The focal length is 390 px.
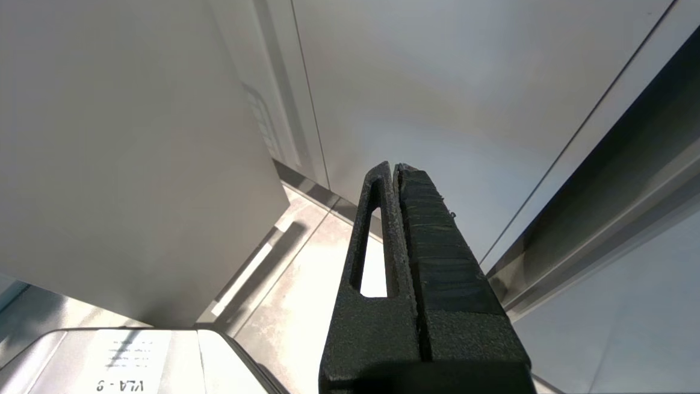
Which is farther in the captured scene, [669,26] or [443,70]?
[443,70]

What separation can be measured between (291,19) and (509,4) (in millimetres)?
252

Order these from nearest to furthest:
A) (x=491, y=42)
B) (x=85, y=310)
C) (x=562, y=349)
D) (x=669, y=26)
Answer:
(x=669, y=26)
(x=491, y=42)
(x=562, y=349)
(x=85, y=310)

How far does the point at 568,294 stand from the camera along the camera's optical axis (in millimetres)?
393

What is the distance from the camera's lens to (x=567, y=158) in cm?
37.5

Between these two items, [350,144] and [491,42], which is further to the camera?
[350,144]

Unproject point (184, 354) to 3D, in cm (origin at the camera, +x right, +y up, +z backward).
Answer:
(-21.7, -20.7, -52.0)

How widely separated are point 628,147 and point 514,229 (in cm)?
21.8

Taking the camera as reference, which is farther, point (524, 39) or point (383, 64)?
point (383, 64)

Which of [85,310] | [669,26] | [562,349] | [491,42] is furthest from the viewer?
[85,310]

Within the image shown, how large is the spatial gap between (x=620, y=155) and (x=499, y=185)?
13.7cm

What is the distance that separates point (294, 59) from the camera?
0.504 m

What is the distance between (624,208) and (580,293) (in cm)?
9.7

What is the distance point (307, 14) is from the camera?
42.2 cm

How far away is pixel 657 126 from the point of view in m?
0.308

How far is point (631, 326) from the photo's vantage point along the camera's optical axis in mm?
366

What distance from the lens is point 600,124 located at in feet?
1.046

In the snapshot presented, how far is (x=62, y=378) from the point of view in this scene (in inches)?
20.80

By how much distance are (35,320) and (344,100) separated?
2.645ft

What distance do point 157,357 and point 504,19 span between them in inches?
22.09

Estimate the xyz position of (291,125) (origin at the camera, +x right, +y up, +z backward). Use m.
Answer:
(-0.099, 0.123, -0.670)

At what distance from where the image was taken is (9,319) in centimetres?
82.1

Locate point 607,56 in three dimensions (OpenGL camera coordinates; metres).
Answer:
(0.189, 0.103, -0.273)
